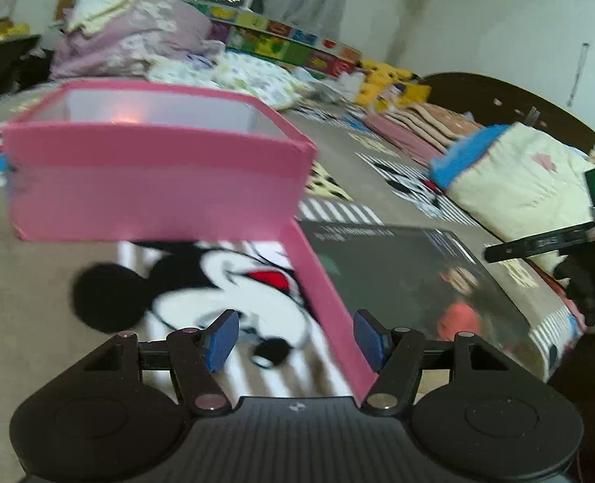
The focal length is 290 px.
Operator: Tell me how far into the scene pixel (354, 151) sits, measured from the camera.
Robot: It's 0.72 metres away.
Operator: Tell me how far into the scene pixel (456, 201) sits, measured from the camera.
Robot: It's 0.67 metres away.
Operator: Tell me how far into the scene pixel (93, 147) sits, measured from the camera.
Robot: It's 0.16 metres away.
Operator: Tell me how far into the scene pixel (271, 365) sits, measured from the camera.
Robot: It's 0.18 metres away.
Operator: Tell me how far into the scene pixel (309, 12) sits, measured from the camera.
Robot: It's 1.34 metres away.
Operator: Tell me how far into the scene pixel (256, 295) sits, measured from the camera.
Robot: It's 0.23 metres away.
